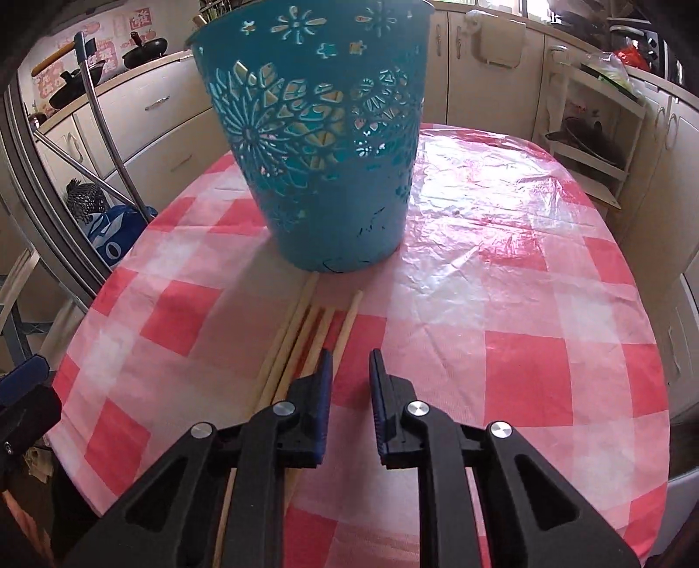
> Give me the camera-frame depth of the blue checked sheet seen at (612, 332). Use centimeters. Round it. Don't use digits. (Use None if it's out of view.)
None
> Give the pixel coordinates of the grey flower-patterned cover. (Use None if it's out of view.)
None
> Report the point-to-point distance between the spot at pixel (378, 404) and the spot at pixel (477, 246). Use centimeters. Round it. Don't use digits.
fifteen centimetres
